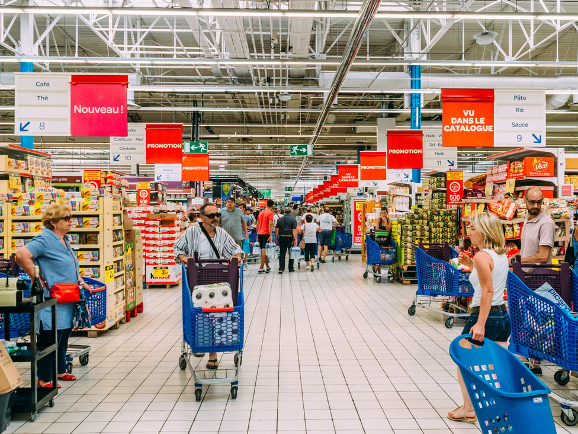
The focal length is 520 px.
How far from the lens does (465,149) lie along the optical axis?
2834 cm

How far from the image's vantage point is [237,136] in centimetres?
2297

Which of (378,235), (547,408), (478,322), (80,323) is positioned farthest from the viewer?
(378,235)

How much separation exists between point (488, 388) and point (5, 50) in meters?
17.2

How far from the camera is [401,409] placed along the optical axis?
13.3 ft

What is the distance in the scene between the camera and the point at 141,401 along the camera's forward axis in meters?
4.36

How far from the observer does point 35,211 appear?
22.0ft

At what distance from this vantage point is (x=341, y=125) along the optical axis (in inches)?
806

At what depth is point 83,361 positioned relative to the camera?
541 centimetres

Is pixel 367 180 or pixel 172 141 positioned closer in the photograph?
pixel 172 141

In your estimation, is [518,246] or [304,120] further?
[304,120]

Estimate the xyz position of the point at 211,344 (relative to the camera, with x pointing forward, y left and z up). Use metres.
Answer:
(4.31, 0.63, -1.05)

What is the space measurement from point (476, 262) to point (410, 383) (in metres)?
1.76

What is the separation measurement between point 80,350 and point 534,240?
15.6 ft

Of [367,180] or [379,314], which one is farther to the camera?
[367,180]

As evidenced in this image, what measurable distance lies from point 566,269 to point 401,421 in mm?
1938

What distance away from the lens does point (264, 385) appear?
15.5ft

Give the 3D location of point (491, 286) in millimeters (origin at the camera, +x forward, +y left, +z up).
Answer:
(3348, -1339, -461)

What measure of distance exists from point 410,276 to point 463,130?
12.2 feet

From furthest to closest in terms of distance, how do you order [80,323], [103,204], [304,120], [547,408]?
[304,120] → [103,204] → [80,323] → [547,408]

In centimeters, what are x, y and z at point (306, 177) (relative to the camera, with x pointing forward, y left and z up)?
(4923, -169, 376)

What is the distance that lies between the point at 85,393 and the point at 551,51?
16584 mm

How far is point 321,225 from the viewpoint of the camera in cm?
1605
